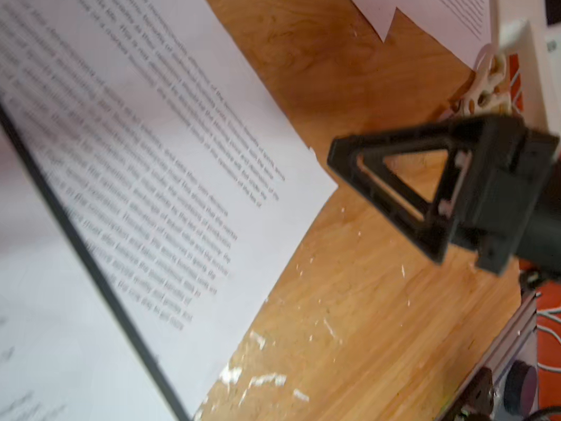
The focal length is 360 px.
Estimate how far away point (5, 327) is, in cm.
14.6
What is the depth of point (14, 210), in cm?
14.5
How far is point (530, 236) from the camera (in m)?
0.18
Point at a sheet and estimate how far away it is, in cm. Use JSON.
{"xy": [188, 180], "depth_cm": 19.4}
